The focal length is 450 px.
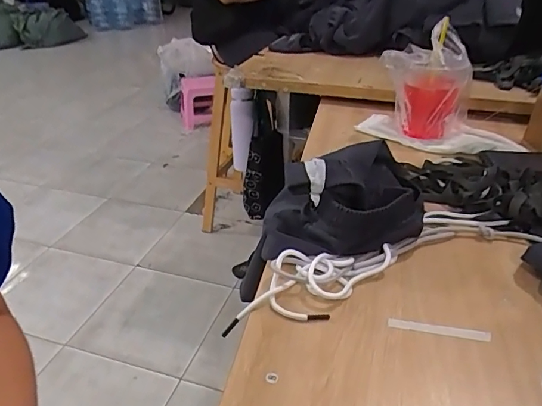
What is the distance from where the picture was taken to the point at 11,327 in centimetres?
32.4

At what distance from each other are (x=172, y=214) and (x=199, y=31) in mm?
834

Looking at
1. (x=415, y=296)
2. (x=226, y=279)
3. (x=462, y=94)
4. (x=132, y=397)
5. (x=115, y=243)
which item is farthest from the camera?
(x=115, y=243)

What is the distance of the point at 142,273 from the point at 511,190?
140.3cm

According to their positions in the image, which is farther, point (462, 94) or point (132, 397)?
point (132, 397)

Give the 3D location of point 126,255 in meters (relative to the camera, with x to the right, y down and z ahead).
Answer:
(-0.576, 0.210, 1.799)

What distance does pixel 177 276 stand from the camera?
169.6 centimetres

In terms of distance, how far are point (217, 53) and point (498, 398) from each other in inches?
53.35

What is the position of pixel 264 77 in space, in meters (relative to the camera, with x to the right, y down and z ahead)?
(-0.016, -0.295, 1.066)

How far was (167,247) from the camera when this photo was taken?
1.837 m

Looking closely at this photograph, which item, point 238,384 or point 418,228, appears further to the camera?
point 418,228

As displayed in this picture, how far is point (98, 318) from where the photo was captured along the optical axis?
1.527 m

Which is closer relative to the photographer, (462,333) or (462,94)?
(462,333)

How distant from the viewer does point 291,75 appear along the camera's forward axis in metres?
1.063

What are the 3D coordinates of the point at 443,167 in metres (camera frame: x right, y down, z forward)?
(0.273, -0.056, 0.726)

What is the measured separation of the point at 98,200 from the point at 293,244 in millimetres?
1807

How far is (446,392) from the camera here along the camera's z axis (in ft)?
1.318

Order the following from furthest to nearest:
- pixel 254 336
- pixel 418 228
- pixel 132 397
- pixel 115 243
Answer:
1. pixel 115 243
2. pixel 132 397
3. pixel 418 228
4. pixel 254 336

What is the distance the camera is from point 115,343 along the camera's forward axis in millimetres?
1410

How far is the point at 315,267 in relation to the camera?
532 mm

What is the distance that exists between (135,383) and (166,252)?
1.993ft

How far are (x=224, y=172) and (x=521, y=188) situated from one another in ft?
5.038

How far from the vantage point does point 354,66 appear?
3.736 feet
